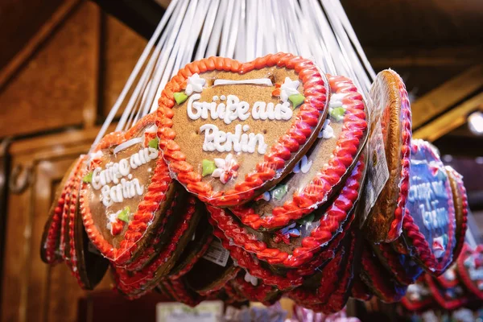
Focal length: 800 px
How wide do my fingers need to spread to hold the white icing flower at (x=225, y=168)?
24 mm
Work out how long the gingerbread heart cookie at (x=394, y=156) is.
148 mm
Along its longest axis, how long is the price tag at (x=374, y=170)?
94 mm
